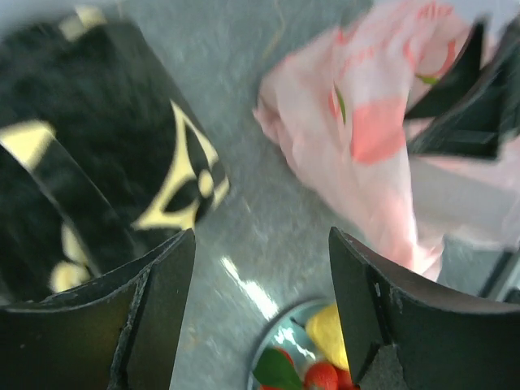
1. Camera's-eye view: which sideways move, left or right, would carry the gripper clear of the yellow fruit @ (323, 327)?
Left.
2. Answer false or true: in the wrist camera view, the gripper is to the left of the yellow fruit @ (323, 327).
True.
